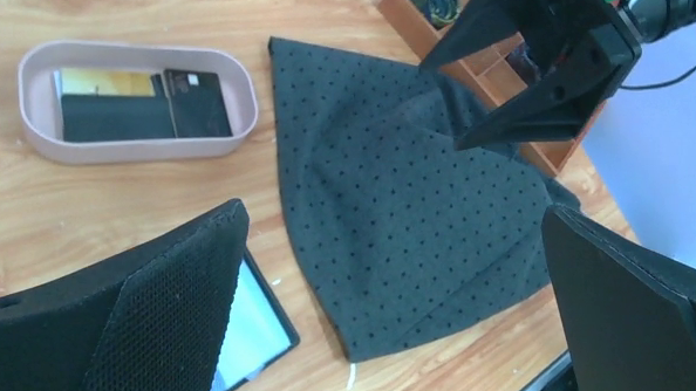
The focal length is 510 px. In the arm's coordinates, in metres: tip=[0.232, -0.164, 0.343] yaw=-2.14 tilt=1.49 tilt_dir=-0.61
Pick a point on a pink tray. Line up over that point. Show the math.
Pink tray: pixel (54, 55)
Spot straight below the gripper: (179, 375)
Offset right in the image ≈ -0.169 m
Offset up in the image ≈ 0.228 m
Image right, in the arm's axes = (cos(yaw), sin(yaw)) = (cos(-2.14), sin(-2.14)) = (-0.539, -0.842)
Image up, in the arm's axes = (-sin(yaw), cos(yaw)) = (0.842, -0.539)
Move = offset right * image right + offset up * image up = -0.169 * (-0.539, -0.842) + 0.228 * (0.842, -0.539) = (0.283, 0.019) m
Target = tip + move = (0.232, -0.164) + (0.283, 0.019) = (0.515, -0.145) m
Distance to move = sqrt(0.283^2 + 0.019^2) = 0.284 m
Lined up before moving (within 0.02 m)? 0.284 >= 0.02, so no
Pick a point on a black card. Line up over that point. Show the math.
Black card: pixel (199, 114)
Spot straight below the gripper: (179, 375)
Offset right in the image ≈ -0.042 m, ignoring height (the point only appears right of the landing spot because of the viewpoint)
Offset up in the image ≈ 0.226 m
Image right, in the arm's axes = (cos(yaw), sin(yaw)) = (cos(-2.14), sin(-2.14)) = (-0.539, -0.842)
Image up, in the arm's axes = (-sin(yaw), cos(yaw)) = (0.842, -0.539)
Move = offset right * image right + offset up * image up = -0.042 * (-0.539, -0.842) + 0.226 * (0.842, -0.539) = (0.213, -0.086) m
Target = tip + move = (0.232, -0.164) + (0.213, -0.086) = (0.445, -0.250) m
Distance to move = sqrt(0.213^2 + (-0.086)^2) = 0.230 m
Lined up before moving (within 0.02 m)? 0.230 >= 0.02, so no
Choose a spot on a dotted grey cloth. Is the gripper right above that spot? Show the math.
Dotted grey cloth: pixel (414, 215)
Spot straight below the gripper: (179, 375)
Offset right in the image ≈ 0.187 m
Offset up in the image ≈ 0.168 m
Image right, in the arm's axes = (cos(yaw), sin(yaw)) = (cos(-2.14), sin(-2.14)) = (-0.539, -0.842)
Image up, in the arm's axes = (-sin(yaw), cos(yaw)) = (0.842, -0.539)
Move = offset right * image right + offset up * image up = 0.187 * (-0.539, -0.842) + 0.168 * (0.842, -0.539) = (0.041, -0.248) m
Target = tip + move = (0.232, -0.164) + (0.041, -0.248) = (0.273, -0.412) m
Distance to move = sqrt(0.041^2 + (-0.248)^2) = 0.251 m
Lined up (within 0.02 m)? 0.251 >= 0.02, so no
